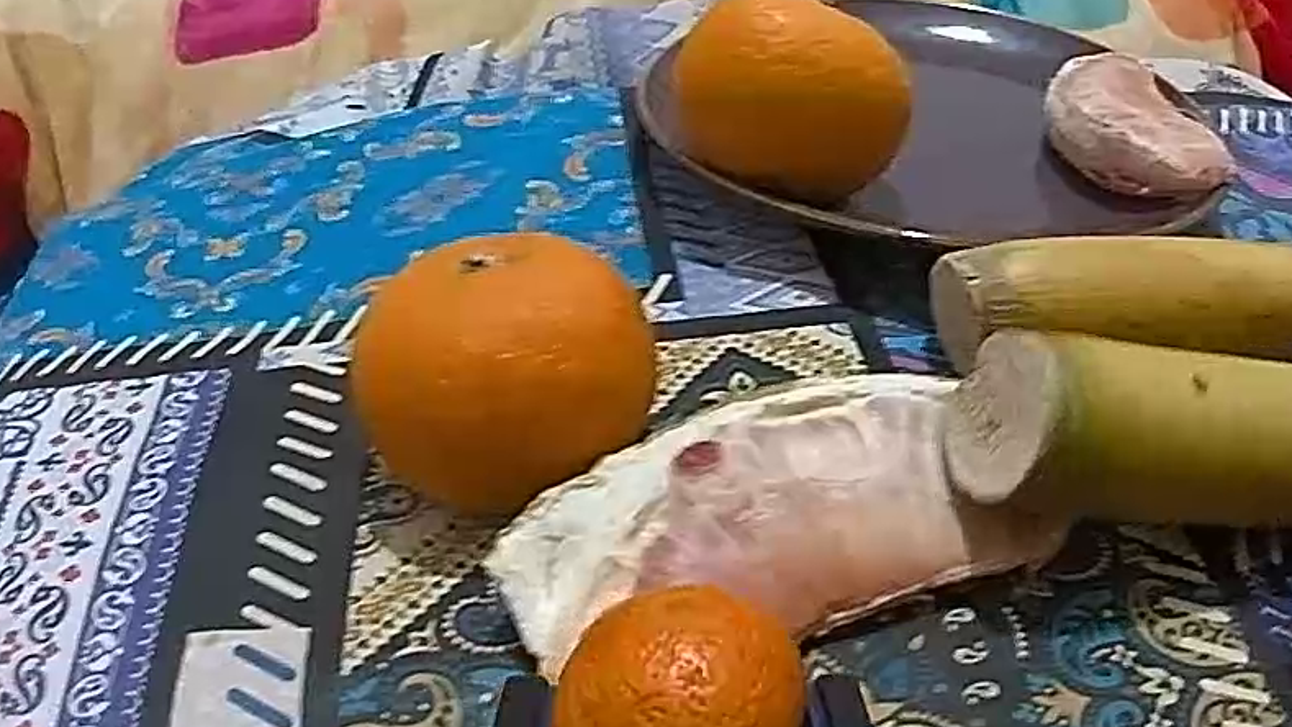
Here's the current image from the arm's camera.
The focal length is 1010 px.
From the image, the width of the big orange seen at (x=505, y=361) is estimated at 0.060 metres.
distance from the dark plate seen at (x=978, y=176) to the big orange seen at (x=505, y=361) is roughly 0.184 metres
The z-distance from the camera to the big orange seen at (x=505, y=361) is 0.183 metres.
